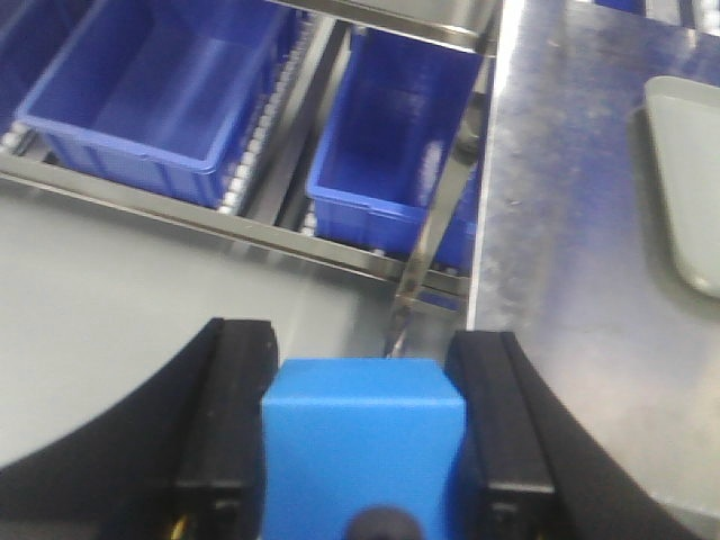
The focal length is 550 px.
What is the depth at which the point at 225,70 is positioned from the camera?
3.589 feet

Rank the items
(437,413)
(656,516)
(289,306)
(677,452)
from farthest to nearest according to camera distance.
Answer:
1. (289,306)
2. (677,452)
3. (437,413)
4. (656,516)

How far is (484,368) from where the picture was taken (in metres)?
0.098

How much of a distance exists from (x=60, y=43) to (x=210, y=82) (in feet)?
0.935

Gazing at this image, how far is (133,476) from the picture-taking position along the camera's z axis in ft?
0.216

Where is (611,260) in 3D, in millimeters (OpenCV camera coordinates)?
(175, 10, 370)

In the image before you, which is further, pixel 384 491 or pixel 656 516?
pixel 384 491

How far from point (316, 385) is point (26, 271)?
3.471ft

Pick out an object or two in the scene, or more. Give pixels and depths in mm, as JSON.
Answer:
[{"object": "blue block", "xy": [362, 449], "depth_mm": 90}]

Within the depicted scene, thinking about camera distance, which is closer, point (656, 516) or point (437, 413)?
point (656, 516)

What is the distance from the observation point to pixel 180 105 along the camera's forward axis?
105.5 centimetres

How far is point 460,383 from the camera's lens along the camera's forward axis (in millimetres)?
97

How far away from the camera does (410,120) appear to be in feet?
3.605

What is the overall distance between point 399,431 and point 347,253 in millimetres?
848

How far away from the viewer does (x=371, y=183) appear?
1088 millimetres

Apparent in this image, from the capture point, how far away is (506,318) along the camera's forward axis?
33.5 cm

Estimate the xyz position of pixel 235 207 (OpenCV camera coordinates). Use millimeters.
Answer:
(-192, -65, 955)

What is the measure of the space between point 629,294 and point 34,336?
0.947 m
